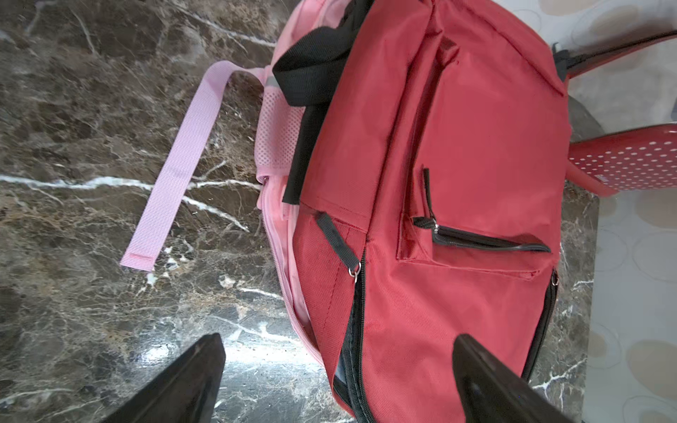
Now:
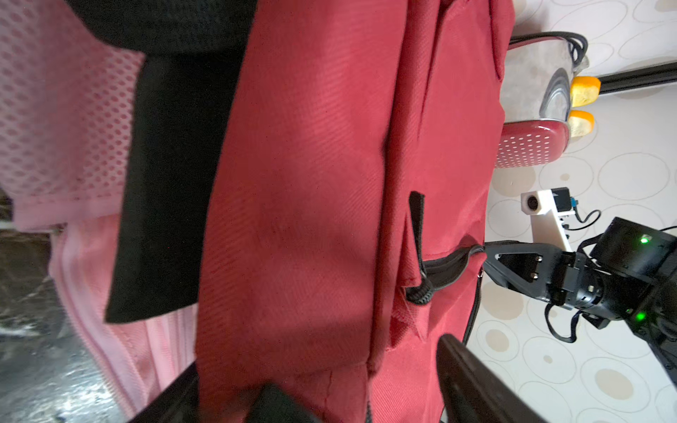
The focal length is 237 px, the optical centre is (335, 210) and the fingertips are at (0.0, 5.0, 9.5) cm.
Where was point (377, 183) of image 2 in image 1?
[379, 154]
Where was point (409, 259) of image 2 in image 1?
[414, 202]
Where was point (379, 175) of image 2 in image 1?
[381, 151]
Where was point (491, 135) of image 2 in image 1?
[551, 142]
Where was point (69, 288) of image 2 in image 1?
[265, 206]
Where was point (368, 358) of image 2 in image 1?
[367, 231]
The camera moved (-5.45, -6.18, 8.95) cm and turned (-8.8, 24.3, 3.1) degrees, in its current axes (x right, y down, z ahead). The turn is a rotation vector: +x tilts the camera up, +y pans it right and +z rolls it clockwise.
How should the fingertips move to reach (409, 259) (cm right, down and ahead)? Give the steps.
In image 1: (414, 202)
Lens distortion: small
Corrected for the turn = (414, 202) rotated by (8.8, -24.3, -3.1) degrees = (309, 164)
Disparity in x = 309 - 409 = -100 px
Pixels from centre = 309 - 335 = -26 px
Depth = (focal length * move right - pixels from centre * move ahead) / disparity = (237 * (-5.45) - (-26) * 8.95) / (-100) = (-1291.65 - (-232.7)) / (-100) = -1058.95 / (-100) = 10.6 cm
Right of the camera = (x - centre x) * depth / focal length = (409 - 335) * 10.6 / 237 = 3.3 cm
Down from the camera = (y - centre y) * depth / focal length = (259 - 210) * 10.6 / 237 = 2.2 cm
From the fingertips = (right, down, depth) - fingertips = (3.3, 2.2, 10.6) - (0.0, 5.0, 9.5) = (3.3, -2.8, 1.1) cm
Would the fingertips close on that exact spot? no
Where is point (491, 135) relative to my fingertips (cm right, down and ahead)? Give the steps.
In image 1: (551, 142)
Lens distortion: small
Corrected for the turn = (551, 142) rotated by (8.8, -24.3, -3.1) degrees = (414, 114)
Disparity in x = 414 - 491 = -77 px
Pixels from centre = 414 - 335 = 79 px
Depth = (focal length * move right - pixels from centre * move ahead) / disparity = (237 * (-5.45) - 79 * 8.95) / (-77) = (-1291.65 - 707.05) / (-77) = -1998.7 / (-77) = 26.0 cm
Right of the camera: about 17.1 cm
Down from the camera: about -7.8 cm
From the fingertips = (right, down, depth) - fingertips = (17.1, -7.8, 26.0) - (0.0, 5.0, 9.5) = (17.1, -12.8, 16.5) cm
Would the fingertips close on that exact spot? no
